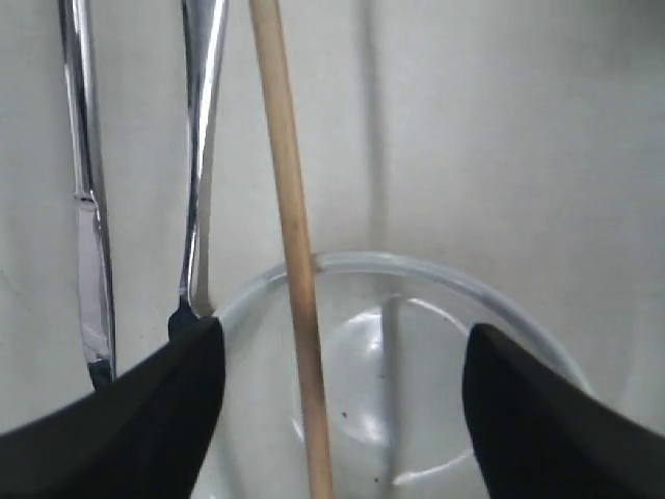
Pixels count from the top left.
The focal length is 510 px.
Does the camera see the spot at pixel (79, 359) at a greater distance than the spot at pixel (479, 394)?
yes
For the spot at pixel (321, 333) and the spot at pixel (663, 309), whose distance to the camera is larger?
the spot at pixel (321, 333)
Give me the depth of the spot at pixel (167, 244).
8.5 inches
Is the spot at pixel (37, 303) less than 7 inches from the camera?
no
